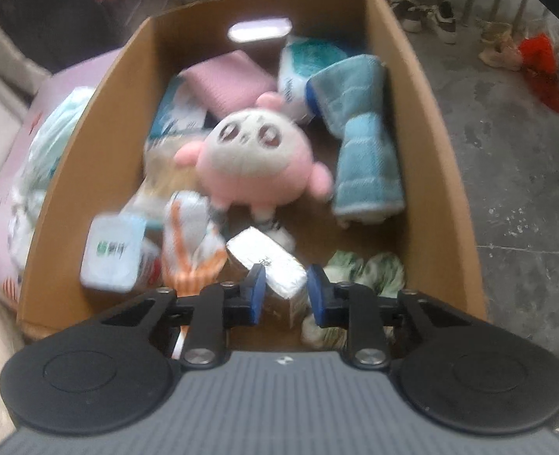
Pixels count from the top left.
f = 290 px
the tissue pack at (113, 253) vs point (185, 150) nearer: the tissue pack at (113, 253)
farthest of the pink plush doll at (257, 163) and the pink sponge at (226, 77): the pink sponge
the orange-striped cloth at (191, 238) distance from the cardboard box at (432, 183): 7 inches
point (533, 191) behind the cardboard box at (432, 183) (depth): 21 inches
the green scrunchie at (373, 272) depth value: 8 inches
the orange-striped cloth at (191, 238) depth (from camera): 9 inches
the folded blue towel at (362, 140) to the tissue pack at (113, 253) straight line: 9 inches
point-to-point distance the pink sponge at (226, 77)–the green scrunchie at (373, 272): 10 inches
